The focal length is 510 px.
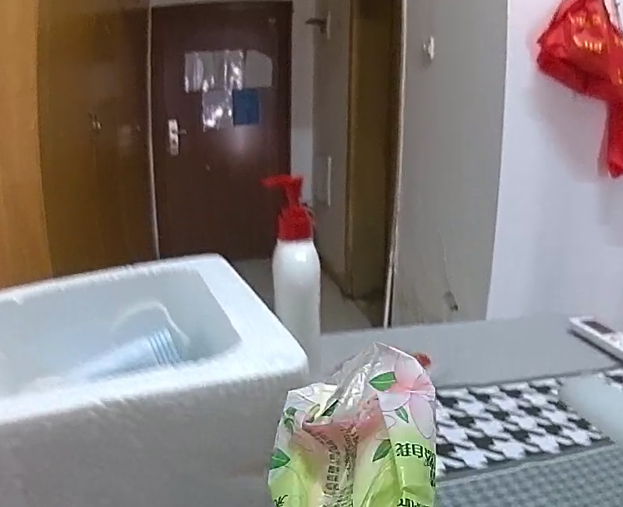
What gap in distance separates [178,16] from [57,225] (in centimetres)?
272.1

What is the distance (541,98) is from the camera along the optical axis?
1.37 metres

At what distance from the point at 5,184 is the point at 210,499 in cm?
139.9

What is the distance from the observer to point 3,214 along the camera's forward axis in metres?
1.27

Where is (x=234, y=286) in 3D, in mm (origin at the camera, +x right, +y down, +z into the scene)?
(-38, 15, 254)

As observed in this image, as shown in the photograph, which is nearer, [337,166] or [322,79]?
[337,166]

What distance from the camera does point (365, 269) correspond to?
3.02 meters

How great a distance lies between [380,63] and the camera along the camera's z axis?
8.972 ft

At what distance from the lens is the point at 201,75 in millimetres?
3656

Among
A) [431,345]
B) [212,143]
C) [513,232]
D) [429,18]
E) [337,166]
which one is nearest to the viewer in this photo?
[431,345]

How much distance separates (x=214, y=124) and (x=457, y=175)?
2510mm

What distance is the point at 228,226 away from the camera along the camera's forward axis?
3953mm

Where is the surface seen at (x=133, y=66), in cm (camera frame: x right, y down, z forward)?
(-109.6, -122.2, 294.6)

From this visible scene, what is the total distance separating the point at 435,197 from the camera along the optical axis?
1.86 metres

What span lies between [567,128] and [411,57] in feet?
2.66

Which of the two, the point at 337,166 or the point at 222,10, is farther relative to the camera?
the point at 222,10

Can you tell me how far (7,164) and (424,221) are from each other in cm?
146.8

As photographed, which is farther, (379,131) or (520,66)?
(379,131)

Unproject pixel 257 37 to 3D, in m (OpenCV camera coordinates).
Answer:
(-0.421, -1.673, 3.672)

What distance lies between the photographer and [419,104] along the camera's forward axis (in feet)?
6.40

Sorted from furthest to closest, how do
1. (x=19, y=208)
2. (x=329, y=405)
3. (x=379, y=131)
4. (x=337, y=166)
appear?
(x=337, y=166) > (x=379, y=131) > (x=19, y=208) > (x=329, y=405)

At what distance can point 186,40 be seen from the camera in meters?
3.57

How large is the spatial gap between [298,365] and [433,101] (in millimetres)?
1832
